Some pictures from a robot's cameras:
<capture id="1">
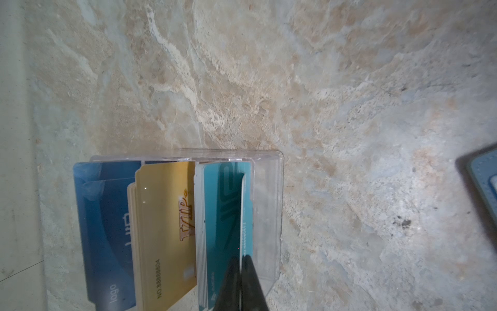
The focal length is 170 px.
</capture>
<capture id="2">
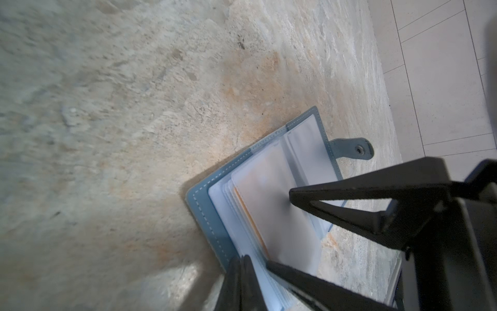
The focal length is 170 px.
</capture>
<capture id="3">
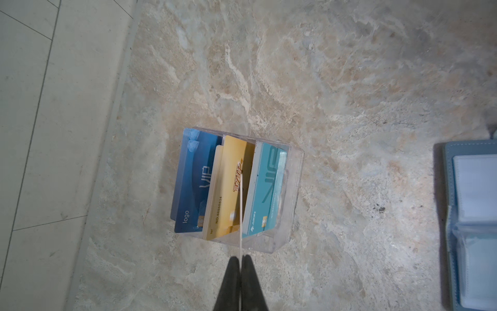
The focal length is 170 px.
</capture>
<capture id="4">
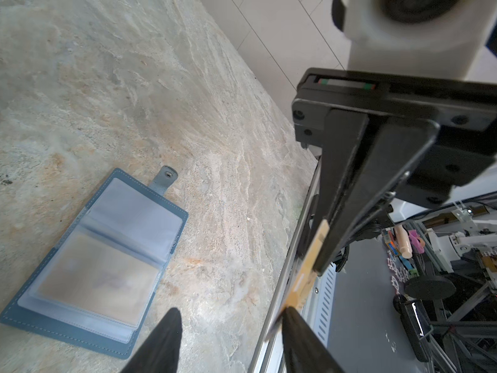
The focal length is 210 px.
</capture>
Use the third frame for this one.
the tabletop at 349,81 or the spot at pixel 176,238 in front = tabletop at 349,81
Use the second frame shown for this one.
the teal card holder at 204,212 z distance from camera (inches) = 4
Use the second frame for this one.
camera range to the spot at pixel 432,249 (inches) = 4
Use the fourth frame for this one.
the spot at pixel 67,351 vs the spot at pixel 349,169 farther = spot at pixel 67,351
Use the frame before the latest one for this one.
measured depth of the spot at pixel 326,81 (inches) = 8
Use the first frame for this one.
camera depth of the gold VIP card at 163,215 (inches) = 4
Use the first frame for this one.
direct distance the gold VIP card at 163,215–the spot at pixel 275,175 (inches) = 3
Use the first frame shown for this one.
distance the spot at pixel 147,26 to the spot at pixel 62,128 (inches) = 6
